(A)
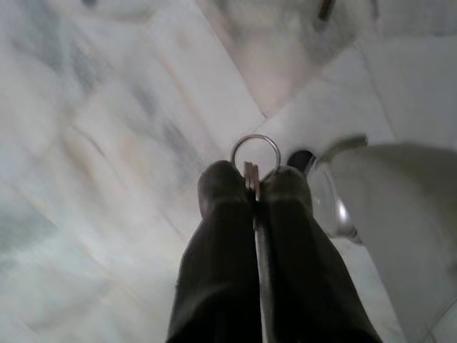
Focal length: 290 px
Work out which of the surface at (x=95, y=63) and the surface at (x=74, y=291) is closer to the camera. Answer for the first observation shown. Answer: surface at (x=95, y=63)
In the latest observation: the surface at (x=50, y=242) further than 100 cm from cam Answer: no
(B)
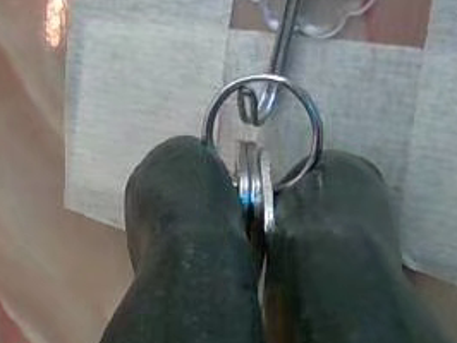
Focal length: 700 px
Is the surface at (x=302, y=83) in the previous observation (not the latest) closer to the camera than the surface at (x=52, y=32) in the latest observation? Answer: no
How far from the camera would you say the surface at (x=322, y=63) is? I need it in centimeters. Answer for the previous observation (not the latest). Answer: 56
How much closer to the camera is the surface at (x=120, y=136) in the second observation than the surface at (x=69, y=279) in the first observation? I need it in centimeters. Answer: 64
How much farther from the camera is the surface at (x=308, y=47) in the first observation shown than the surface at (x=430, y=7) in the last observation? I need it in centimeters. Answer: 46
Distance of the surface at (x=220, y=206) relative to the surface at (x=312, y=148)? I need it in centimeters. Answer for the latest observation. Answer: 3
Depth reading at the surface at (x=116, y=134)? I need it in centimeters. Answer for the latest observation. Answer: 13
